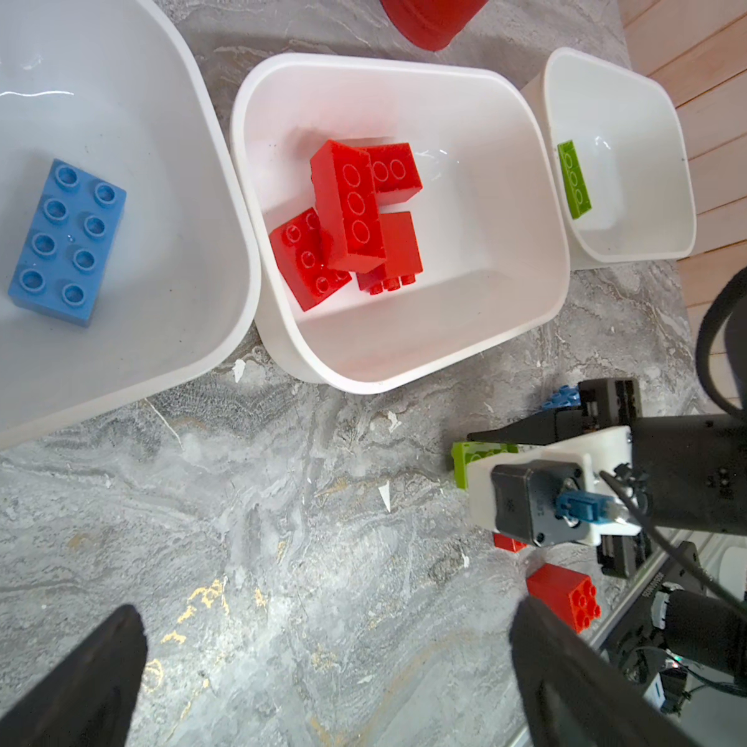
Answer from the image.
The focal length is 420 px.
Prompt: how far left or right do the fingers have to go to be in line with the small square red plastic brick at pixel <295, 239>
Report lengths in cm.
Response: left: 1.8

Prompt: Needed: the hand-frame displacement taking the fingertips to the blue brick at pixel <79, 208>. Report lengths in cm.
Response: left: 11.4; up: 6.8; forward: 14.2

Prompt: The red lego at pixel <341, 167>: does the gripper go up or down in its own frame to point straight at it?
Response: up

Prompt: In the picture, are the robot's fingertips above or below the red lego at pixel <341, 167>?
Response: below

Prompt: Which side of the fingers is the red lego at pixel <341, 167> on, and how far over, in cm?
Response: right: 0.8

